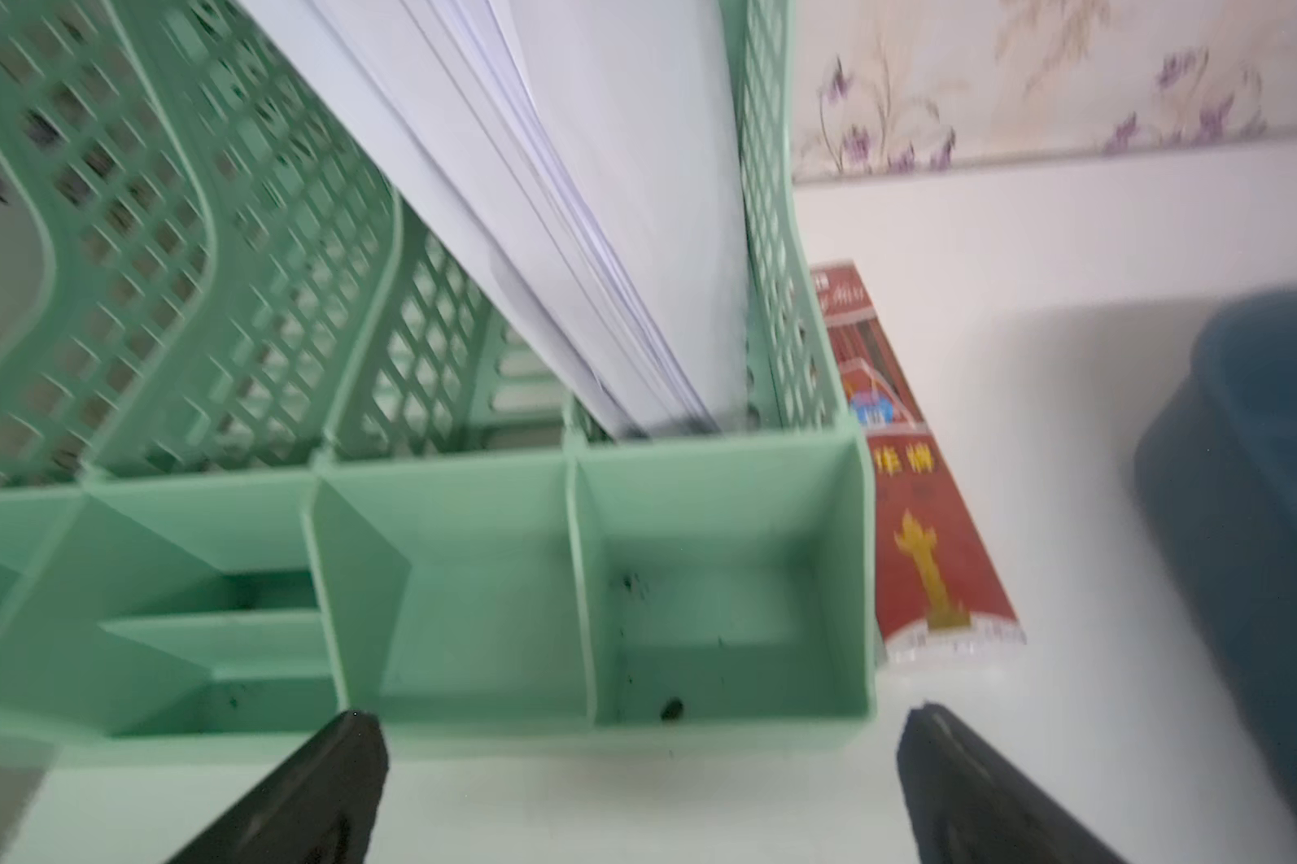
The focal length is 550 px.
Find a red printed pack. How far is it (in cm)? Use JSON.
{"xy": [942, 607], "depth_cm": 19.6}
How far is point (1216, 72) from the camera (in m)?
0.36
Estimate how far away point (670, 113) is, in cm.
21.6
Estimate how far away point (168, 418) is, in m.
0.21
